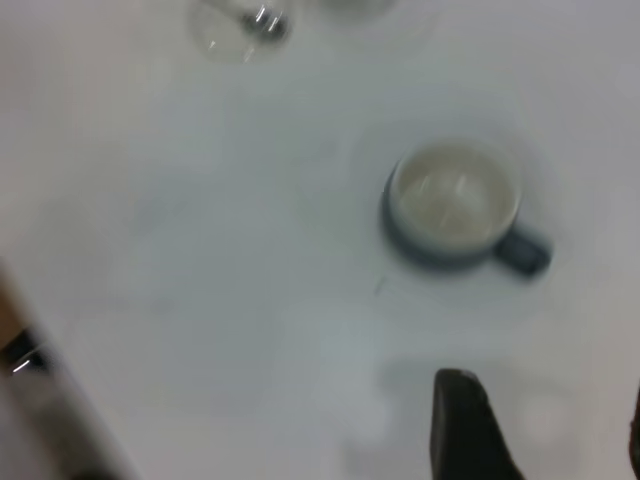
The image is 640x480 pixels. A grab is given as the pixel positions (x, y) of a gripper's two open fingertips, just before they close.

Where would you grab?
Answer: [[383, 180], [512, 234]]

